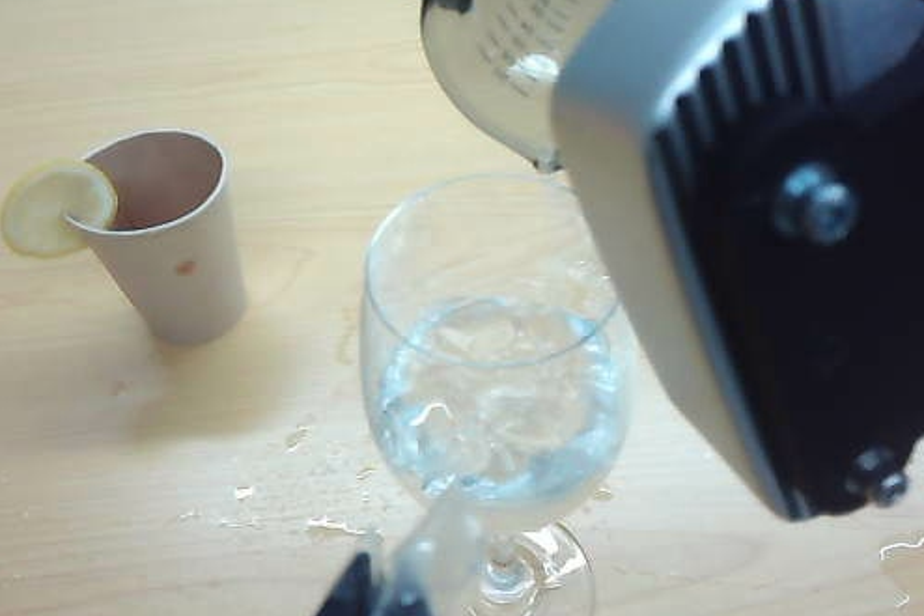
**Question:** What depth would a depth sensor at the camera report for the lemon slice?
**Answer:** 37.8 cm.

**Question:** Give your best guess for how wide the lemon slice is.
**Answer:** 5.0 cm.

